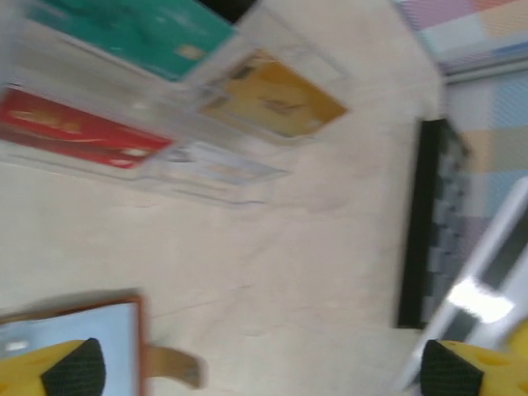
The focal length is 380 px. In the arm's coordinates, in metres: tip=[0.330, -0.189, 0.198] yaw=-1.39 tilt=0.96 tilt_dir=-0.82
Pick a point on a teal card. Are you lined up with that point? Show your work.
Teal card: at (150, 25)
Spot straight below the gripper: (9, 284)
Gap right in the picture ~ 0.036 m
Gap up in the picture ~ 0.129 m
Picture right, in the arm's axes = (cos(yaw), sin(yaw)) = (cos(-1.39), sin(-1.39)) = (0.180, -0.984)
Picture up, in the arm's axes = (-sin(yaw), cos(yaw)) = (0.984, 0.180)
Move = gap right * picture right + gap up * picture up = 0.036 * (0.180, -0.984) + 0.129 * (0.984, 0.180) = (0.133, -0.012) m
Target = tip + move = (0.330, -0.189) + (0.133, -0.012) = (0.463, -0.201) m
Length of the move = sqrt(0.133**2 + (-0.012)**2) = 0.134 m
Lined up (within 0.02 m)? 0.134 >= 0.02, so no
